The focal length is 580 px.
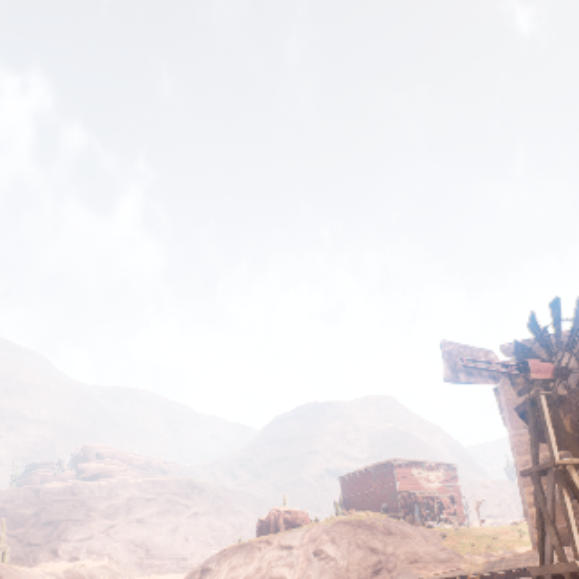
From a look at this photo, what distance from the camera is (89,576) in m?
54.8

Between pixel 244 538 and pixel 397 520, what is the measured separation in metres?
35.4

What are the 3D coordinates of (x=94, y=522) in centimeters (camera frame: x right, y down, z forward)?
(-2277, 2825, 6836)

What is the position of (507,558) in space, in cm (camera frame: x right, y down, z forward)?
(826, 1023, 1973)

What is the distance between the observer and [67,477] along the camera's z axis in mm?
79690

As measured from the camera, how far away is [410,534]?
3603 centimetres

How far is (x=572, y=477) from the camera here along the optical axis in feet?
27.3

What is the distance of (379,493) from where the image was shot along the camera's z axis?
178 ft

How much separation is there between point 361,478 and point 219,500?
26.6 m

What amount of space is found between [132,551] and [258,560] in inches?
1282

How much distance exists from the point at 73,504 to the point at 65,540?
18.3 ft

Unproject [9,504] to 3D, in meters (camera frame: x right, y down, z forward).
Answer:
(-33.48, 26.82, 71.49)

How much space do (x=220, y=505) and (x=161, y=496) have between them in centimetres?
765

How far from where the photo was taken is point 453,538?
140ft

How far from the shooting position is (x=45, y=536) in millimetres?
66739

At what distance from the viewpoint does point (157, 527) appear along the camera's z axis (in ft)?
225

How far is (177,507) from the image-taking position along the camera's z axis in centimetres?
7203
